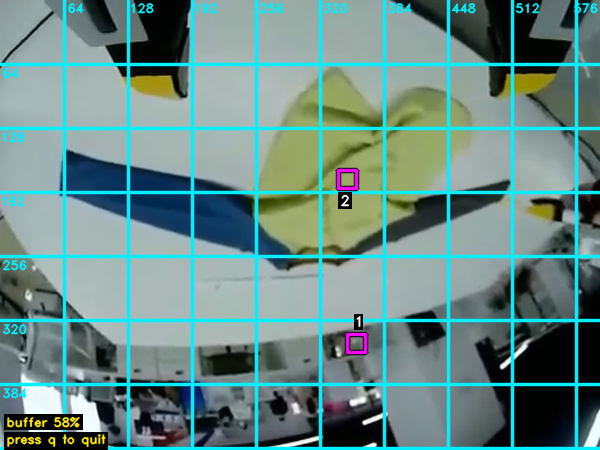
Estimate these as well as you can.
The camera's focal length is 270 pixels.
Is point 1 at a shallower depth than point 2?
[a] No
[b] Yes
[a]
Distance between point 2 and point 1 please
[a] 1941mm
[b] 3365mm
[b]
